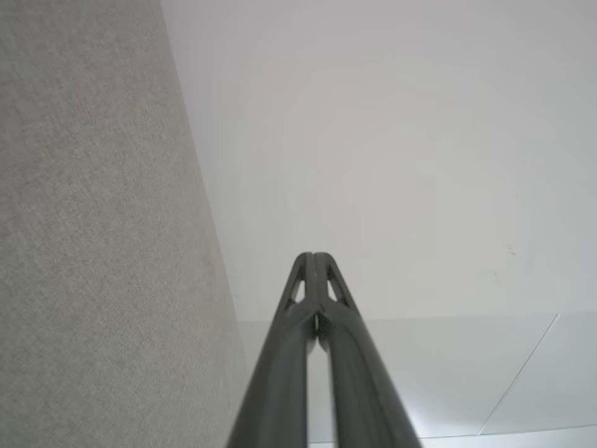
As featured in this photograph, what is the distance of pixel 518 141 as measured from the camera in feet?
1.580

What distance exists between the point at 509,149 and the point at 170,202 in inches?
20.92

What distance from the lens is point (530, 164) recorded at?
1.638ft

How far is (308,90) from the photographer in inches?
18.56

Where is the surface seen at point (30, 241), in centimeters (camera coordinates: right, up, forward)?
(-13.4, -0.9, 15.5)

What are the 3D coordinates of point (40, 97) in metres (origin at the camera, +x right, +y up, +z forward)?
(-0.135, 0.066, 0.158)

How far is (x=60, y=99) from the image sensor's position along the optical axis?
0.171 metres

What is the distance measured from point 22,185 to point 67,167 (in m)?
0.030

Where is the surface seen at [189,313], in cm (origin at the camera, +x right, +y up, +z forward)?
(-11.1, -9.1, 32.0)

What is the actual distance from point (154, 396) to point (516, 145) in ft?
1.983

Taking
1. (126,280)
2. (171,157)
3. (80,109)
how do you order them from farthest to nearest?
(171,157), (126,280), (80,109)

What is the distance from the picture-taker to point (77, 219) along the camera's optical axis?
0.600ft

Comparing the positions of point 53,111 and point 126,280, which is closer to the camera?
point 53,111

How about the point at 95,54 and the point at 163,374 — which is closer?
the point at 95,54

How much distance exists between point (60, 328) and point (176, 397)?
15.7 centimetres

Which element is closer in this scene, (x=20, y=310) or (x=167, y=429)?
(x=20, y=310)

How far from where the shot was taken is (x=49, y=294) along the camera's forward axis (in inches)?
6.50

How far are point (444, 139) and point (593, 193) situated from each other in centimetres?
31.2

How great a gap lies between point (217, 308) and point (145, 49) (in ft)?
0.974

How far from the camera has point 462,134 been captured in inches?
19.15

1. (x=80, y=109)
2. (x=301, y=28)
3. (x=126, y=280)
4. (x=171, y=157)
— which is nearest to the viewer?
(x=80, y=109)

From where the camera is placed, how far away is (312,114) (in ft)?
1.607

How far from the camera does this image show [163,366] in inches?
10.58
